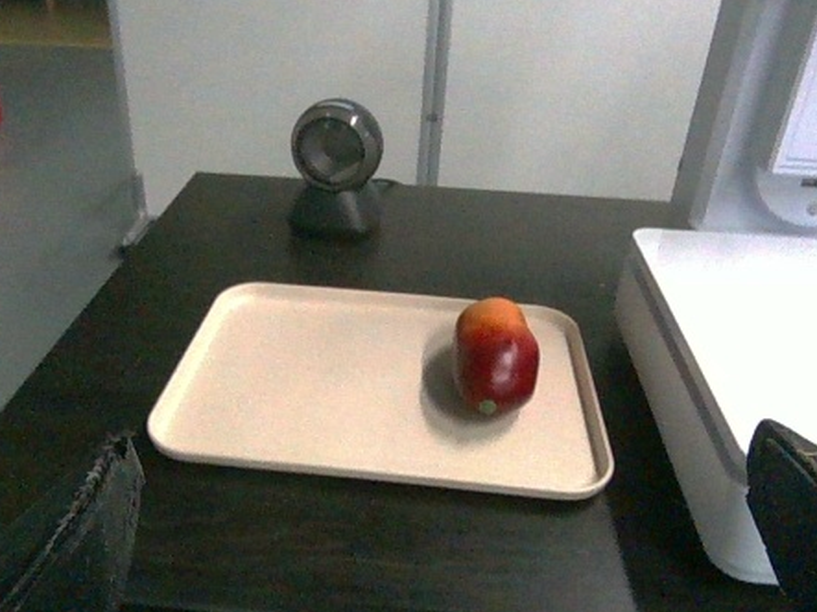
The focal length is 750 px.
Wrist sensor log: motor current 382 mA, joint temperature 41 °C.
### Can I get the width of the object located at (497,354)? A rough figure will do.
57 millimetres

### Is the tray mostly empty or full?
The tray is mostly empty.

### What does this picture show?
A dark tabletop holds a cream tray with red and orange fruit-like items on it, with a round dark device on a stand behind it and white equipment to the right.

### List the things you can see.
Tray, red and orange fruit-like items, round device on a stand, dark table, white equipment

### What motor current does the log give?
The motor current is 382 mA.

